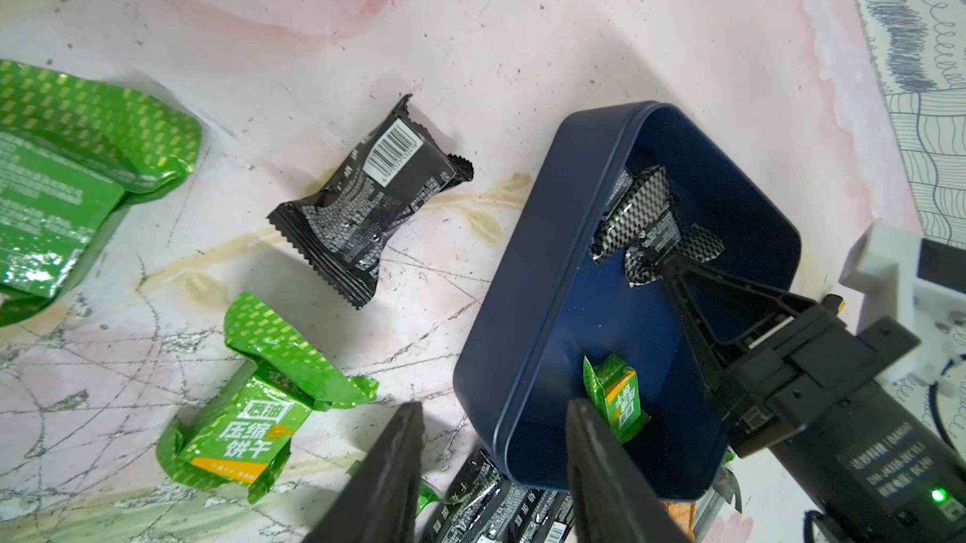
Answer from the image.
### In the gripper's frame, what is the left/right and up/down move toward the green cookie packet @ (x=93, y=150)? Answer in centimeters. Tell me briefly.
You'd move 13.9 cm to the left and 5.3 cm up.

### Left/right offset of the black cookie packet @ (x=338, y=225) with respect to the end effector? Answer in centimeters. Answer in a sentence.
Measured sideways from the fingers, the position of the black cookie packet @ (x=338, y=225) is 6.4 cm to the left.

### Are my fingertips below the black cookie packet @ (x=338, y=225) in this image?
Yes.

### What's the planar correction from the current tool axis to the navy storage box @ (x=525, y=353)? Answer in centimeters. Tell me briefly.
Go 1.4 cm to the right and 3.6 cm down.

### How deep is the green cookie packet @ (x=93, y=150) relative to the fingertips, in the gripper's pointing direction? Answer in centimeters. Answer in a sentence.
Projected onto the approach axis, the distance from the fingertips to the green cookie packet @ (x=93, y=150) comes to 5.8 cm.

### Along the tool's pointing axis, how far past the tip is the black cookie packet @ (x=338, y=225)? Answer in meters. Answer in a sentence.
Measured along the approach axis, the fingertips are short of the black cookie packet @ (x=338, y=225) by 0.067 m.

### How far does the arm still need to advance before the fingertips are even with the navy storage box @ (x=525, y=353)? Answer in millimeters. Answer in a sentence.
Counting only the direction the gripper points, the navy storage box @ (x=525, y=353) is ahead of the jaw tips by 57 mm.

